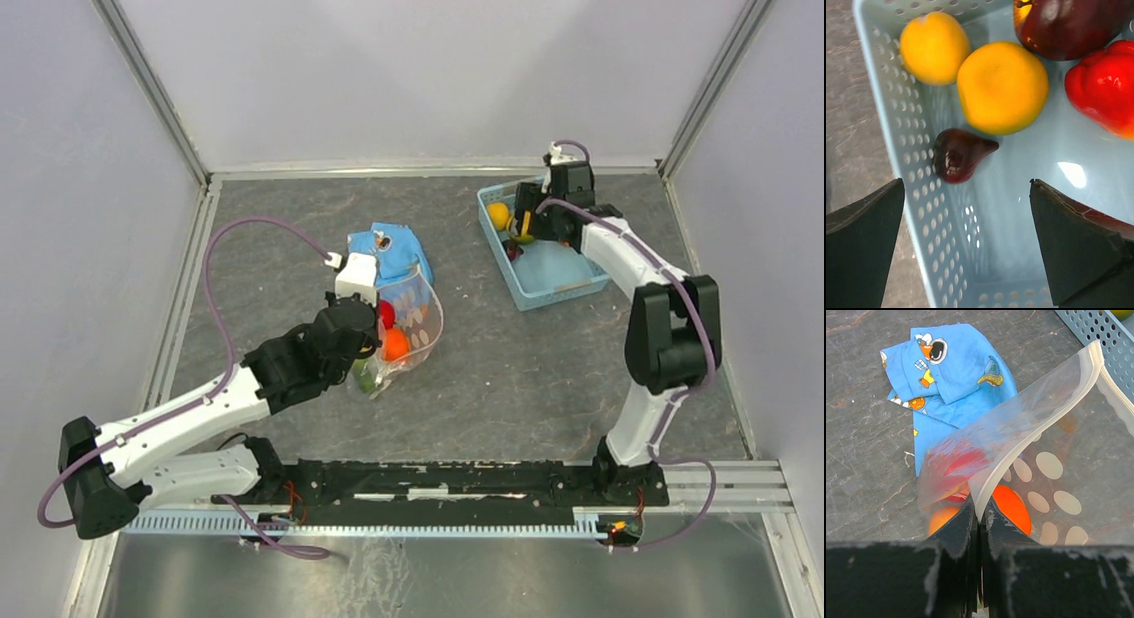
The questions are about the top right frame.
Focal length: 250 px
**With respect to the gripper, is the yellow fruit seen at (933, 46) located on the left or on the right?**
Left.

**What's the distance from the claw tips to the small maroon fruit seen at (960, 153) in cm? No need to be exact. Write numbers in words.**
Seven centimetres.

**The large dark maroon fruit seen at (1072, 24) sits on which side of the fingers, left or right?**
Right.

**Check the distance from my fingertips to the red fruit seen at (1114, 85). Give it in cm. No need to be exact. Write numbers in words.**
Twelve centimetres.

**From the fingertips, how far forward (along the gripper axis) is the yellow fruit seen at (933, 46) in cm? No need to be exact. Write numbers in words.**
Eleven centimetres.

